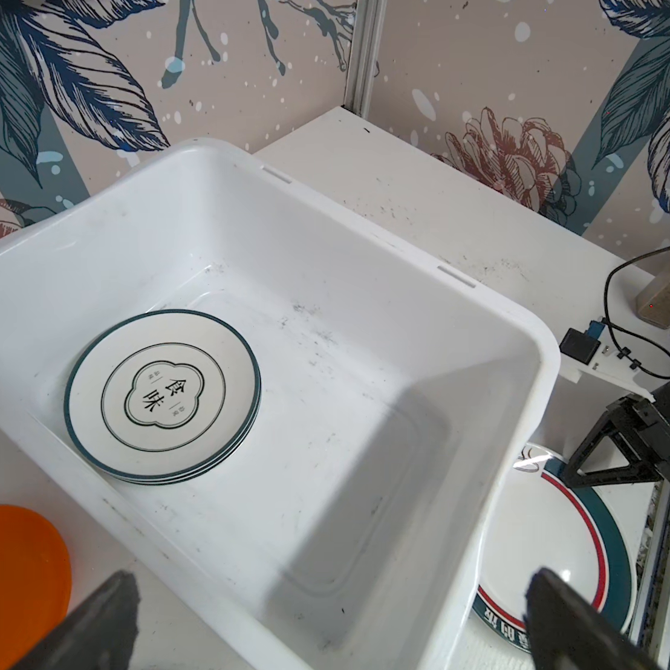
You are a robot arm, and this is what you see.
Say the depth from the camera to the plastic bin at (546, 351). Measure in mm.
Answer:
338 millimetres
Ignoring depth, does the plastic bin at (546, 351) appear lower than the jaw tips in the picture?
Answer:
No
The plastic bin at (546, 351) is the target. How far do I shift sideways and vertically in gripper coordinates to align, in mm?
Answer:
Right: 183 millimetres / down: 62 millimetres
